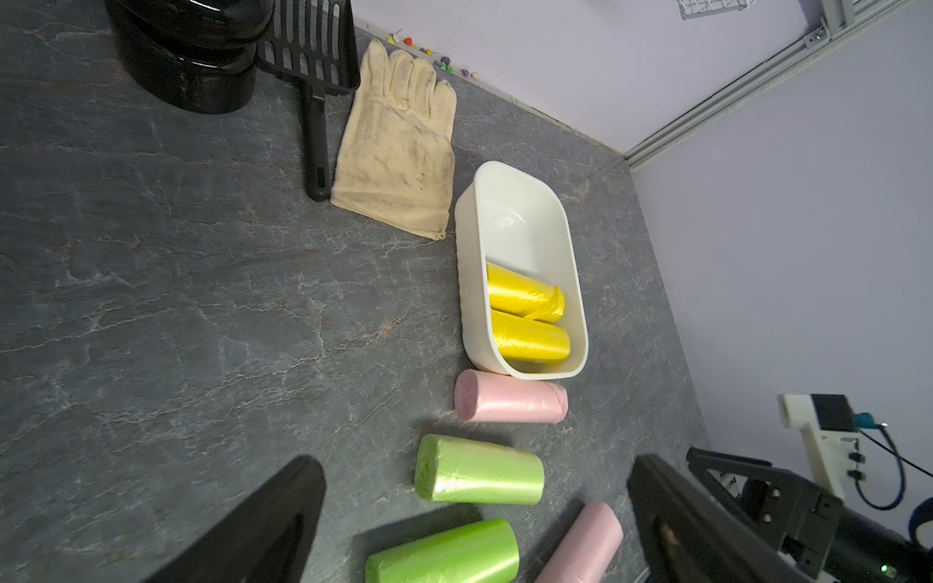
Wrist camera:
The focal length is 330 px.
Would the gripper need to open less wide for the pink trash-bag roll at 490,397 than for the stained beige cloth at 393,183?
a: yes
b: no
a: yes
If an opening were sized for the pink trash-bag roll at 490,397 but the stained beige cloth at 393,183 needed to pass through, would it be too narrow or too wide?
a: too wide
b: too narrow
b: too narrow
